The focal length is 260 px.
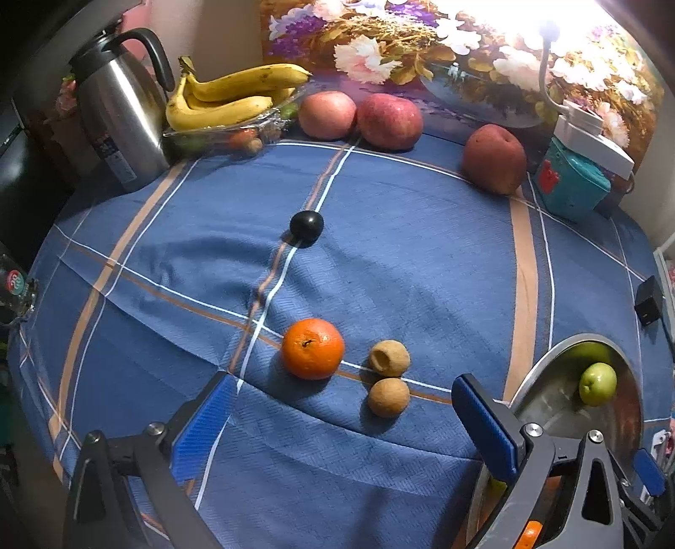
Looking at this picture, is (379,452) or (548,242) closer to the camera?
(379,452)

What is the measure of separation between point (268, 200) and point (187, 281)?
0.370 feet

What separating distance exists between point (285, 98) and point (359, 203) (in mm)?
184

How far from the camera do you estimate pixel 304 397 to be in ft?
0.537

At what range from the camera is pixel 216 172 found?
268 mm

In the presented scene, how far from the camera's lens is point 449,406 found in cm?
15.9

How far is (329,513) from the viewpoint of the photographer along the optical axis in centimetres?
13.1

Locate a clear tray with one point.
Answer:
[219,138]

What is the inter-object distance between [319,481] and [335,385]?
0.229 feet

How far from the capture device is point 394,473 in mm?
142

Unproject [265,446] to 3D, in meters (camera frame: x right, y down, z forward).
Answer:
(-0.053, 0.103, 0.152)

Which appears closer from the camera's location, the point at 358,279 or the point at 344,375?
the point at 344,375

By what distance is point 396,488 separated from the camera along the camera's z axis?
0.448 ft

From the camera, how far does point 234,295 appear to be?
0.651 ft

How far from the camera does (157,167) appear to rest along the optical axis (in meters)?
0.273

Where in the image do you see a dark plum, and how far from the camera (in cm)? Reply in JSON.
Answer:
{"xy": [307, 224], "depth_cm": 20.4}

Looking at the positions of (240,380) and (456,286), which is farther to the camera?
(456,286)

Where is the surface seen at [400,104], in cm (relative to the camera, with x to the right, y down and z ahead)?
(6.7, -21.8, 22.7)

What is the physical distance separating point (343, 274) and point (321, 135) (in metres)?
0.194

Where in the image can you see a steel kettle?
(120, 110)
